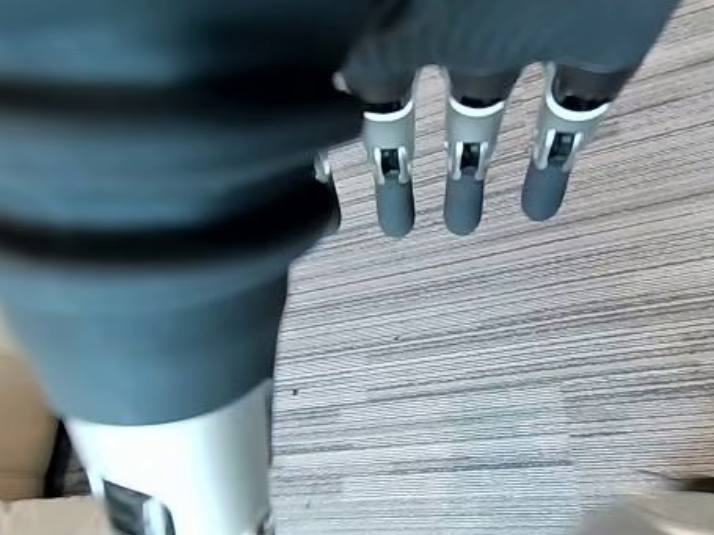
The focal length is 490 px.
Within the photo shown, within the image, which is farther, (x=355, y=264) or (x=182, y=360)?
(x=355, y=264)

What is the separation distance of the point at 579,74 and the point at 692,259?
0.534 m

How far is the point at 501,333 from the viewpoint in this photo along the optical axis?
60.4cm

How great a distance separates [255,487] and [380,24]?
0.085 m

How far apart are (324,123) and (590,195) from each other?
24.89 inches

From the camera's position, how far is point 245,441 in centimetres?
8.7

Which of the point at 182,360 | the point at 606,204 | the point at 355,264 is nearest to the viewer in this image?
the point at 182,360

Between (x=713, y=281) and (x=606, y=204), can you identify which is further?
(x=606, y=204)

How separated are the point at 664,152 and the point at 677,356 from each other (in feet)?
0.802

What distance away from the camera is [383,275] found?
69.7cm

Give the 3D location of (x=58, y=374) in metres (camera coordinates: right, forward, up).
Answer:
(-0.041, 0.068, -0.015)

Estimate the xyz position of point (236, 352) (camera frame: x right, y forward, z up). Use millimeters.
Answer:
(-18, 71, -12)

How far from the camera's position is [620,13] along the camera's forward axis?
0.280ft

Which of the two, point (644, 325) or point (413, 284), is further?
point (413, 284)

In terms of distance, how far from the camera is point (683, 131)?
1.971 ft

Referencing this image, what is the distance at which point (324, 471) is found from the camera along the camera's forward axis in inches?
24.87

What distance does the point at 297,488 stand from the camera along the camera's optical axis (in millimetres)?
638

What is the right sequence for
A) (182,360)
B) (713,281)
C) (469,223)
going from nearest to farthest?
(182,360) < (469,223) < (713,281)

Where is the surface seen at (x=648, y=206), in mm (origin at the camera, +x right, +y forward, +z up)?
(343, 588, 70)

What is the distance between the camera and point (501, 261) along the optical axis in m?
0.636

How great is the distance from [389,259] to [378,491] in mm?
312

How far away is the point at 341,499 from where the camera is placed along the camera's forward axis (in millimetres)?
608

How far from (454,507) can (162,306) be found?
0.584 metres
